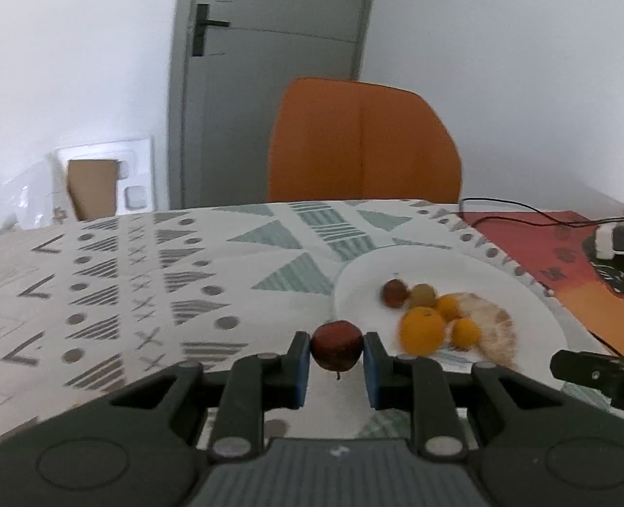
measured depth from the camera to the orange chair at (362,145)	78.8 cm
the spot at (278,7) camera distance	133.0 cm
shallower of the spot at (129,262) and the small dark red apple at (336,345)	the small dark red apple at (336,345)
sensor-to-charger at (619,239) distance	47.4 cm
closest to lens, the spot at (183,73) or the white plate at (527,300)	the white plate at (527,300)
